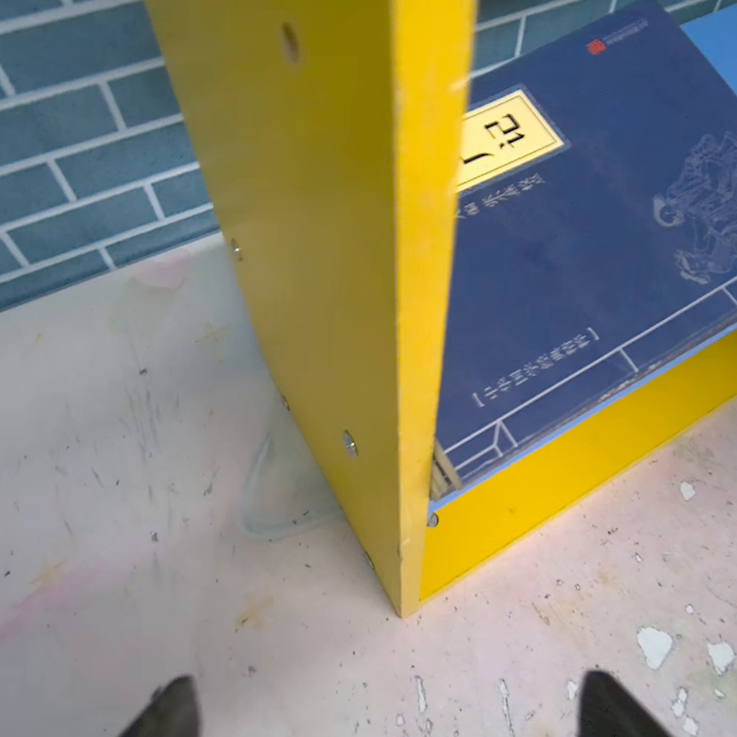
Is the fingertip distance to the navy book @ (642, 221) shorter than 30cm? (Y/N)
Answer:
Y
